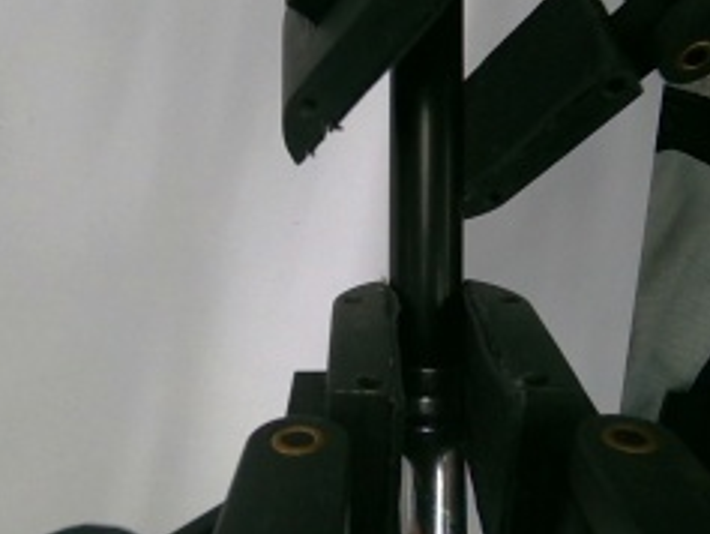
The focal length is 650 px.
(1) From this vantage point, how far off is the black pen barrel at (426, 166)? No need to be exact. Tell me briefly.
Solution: About 9 centimetres.
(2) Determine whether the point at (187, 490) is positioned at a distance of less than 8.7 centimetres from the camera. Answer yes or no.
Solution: no
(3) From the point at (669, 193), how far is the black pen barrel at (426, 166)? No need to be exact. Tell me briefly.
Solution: Roughly 34 centimetres in a straight line.
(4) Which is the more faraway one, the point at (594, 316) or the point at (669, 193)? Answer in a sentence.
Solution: I'd go with the point at (669, 193).
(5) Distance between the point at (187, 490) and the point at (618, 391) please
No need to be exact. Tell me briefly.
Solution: Around 13 centimetres.
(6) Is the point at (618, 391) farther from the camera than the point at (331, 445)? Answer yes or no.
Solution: yes
